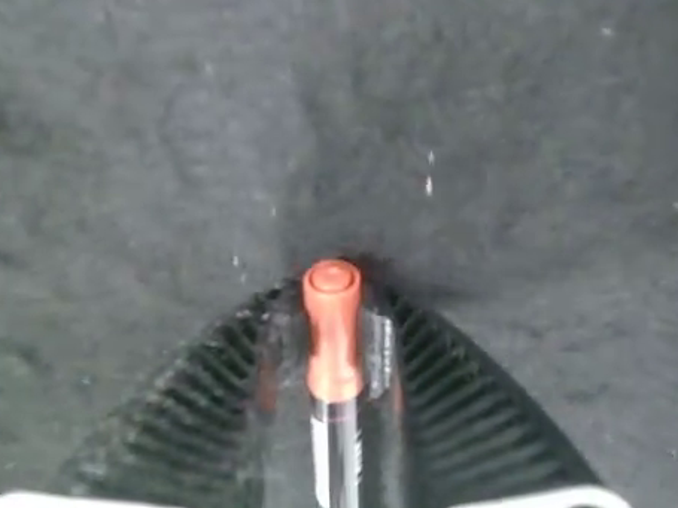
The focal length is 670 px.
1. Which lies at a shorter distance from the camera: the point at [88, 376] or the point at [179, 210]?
point at [179, 210]
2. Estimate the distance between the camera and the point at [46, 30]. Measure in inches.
4
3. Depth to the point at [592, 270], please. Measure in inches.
5
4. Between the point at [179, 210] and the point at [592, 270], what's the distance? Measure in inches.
3
